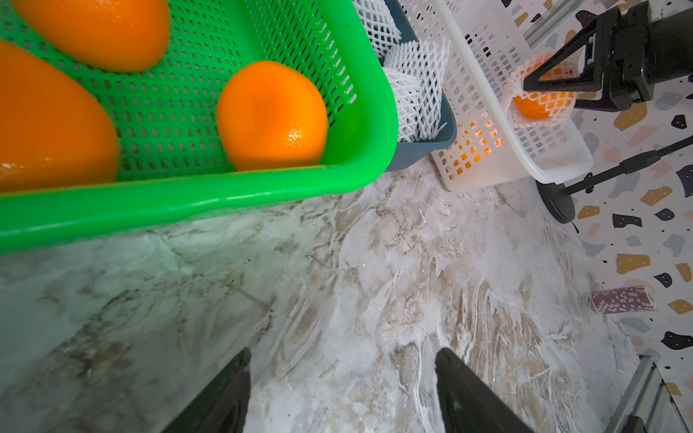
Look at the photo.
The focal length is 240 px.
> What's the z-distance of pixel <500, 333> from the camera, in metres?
0.284 m
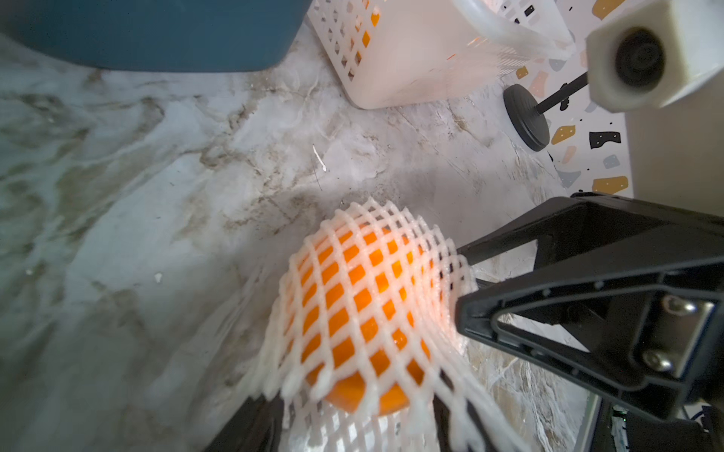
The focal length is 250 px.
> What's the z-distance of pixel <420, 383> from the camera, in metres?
0.079 m
